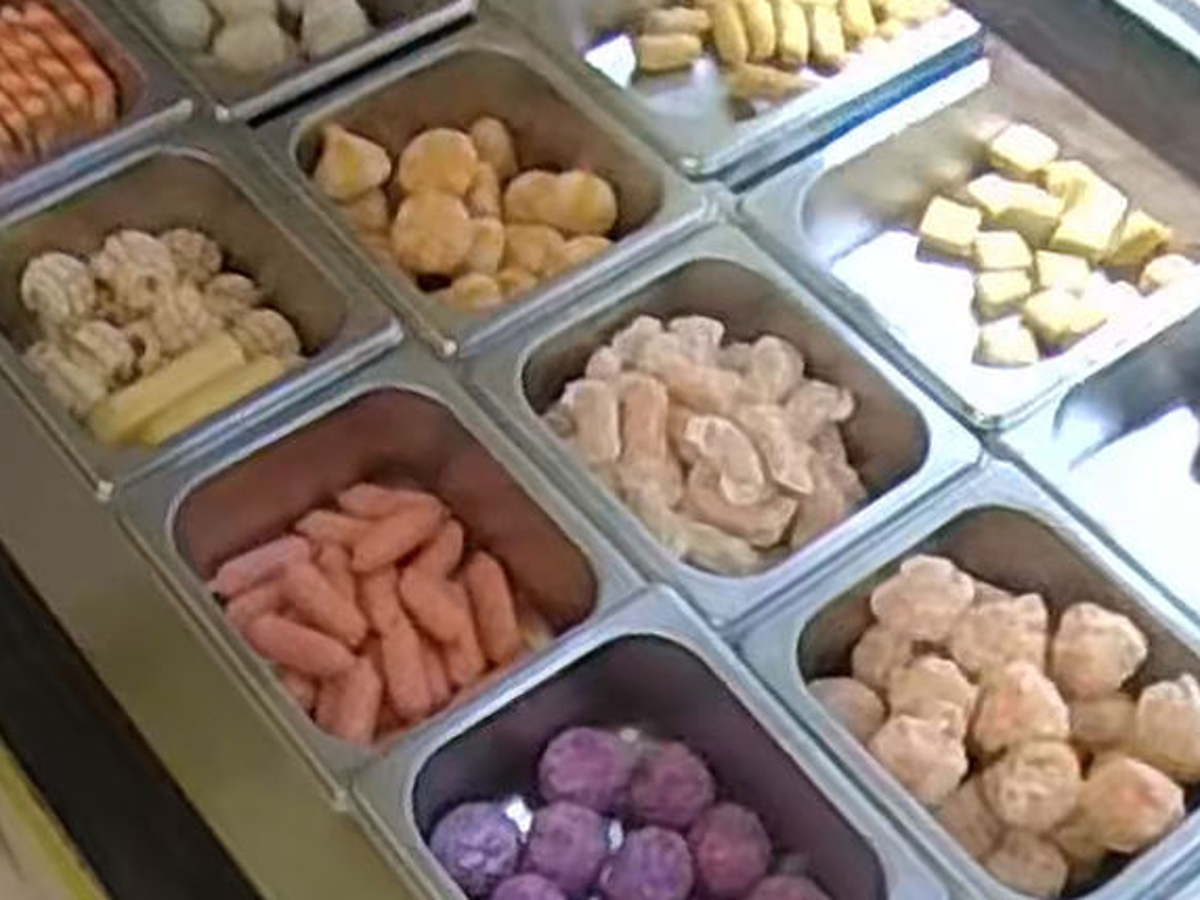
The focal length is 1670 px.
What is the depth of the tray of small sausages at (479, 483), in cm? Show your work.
Endpoints: (208, 643), (513, 442)
Physical span ≈ 15.5 cm
Apparent span = √((513 − 208)² + (643 − 442)²) = 365 px
Depth = focal length × physical span ÷ apparent span = 1670 × 15.5 ÷ 365 = 70.9 cm
